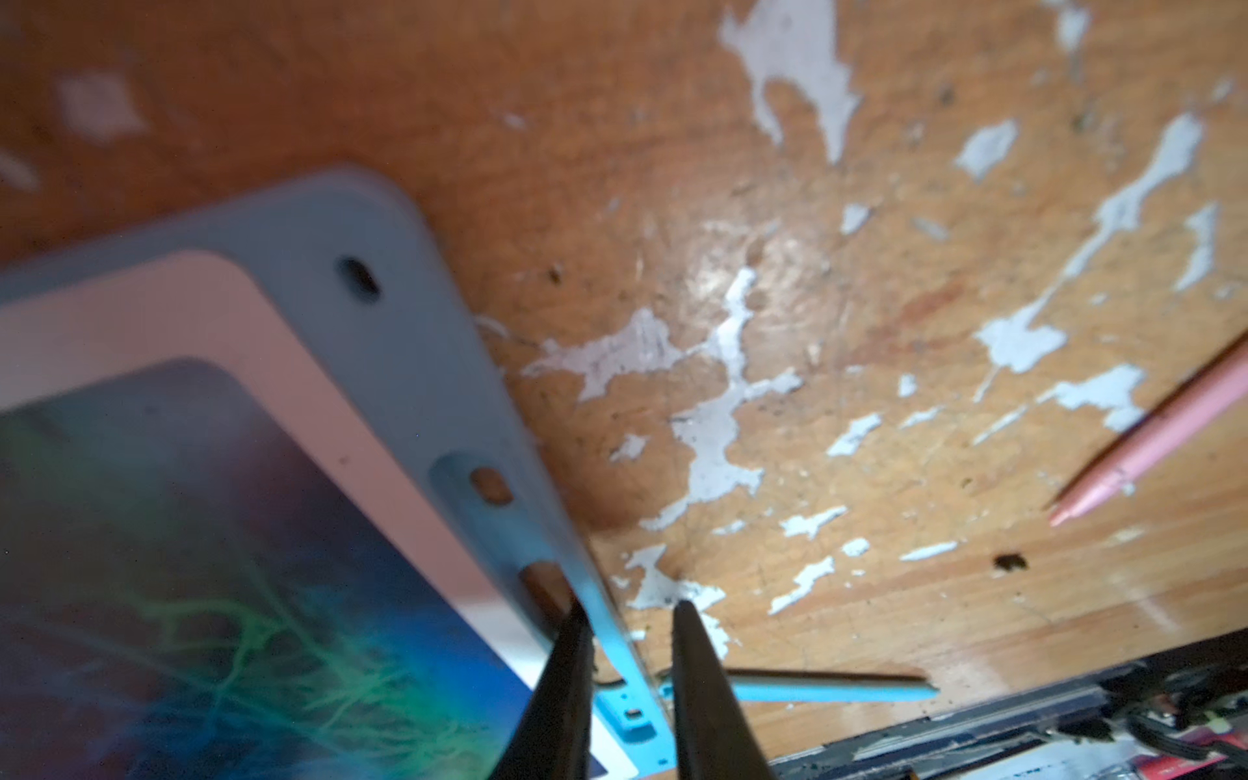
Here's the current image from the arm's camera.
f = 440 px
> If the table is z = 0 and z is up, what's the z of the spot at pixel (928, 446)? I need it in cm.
0.0
